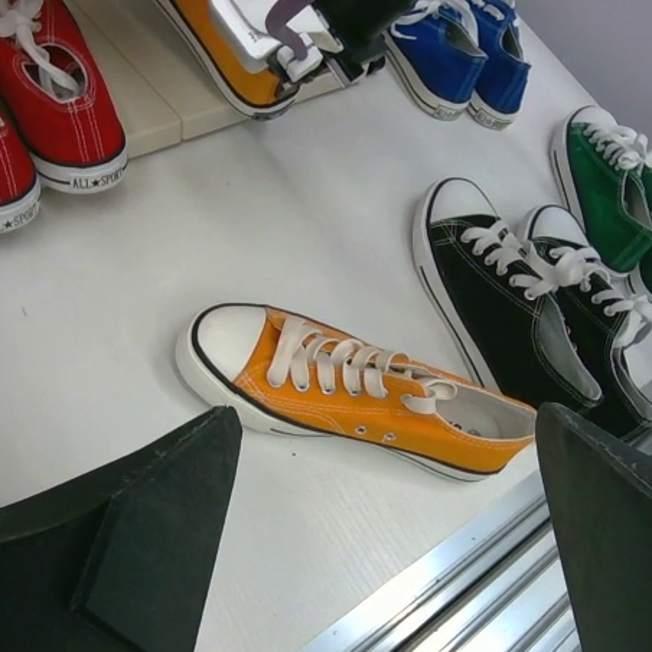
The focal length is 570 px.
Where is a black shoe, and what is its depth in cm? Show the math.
Pixel: (508, 331)
Opposite edges: (450, 329), (539, 281)
Span in the image = sqrt((539 - 450)^2 + (329 - 281)^2) = 101 px
True span ≈ 8.4 cm
Depth = focal length * true span / span in the image = 570 * 8.4 / 101 = 47.4 cm
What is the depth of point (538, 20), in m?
0.85
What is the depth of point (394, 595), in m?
0.37
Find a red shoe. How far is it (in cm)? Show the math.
Pixel: (26, 43)
Opposite edges: (7, 103), (89, 51)
Span in the image = sqrt((89 - 7)^2 + (103 - 51)^2) = 97 px
True span ≈ 6.5 cm
Depth = focal length * true span / span in the image = 570 * 6.5 / 97 = 38.2 cm
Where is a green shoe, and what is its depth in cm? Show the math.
Pixel: (597, 155)
Opposite edges: (563, 197), (643, 186)
Span in the image = sqrt((643 - 563)^2 + (197 - 186)^2) = 81 px
True span ≈ 8.2 cm
Depth = focal length * true span / span in the image = 570 * 8.2 / 81 = 57.7 cm
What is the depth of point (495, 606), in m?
0.39
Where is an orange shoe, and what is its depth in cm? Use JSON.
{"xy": [296, 375], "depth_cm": 35.8}
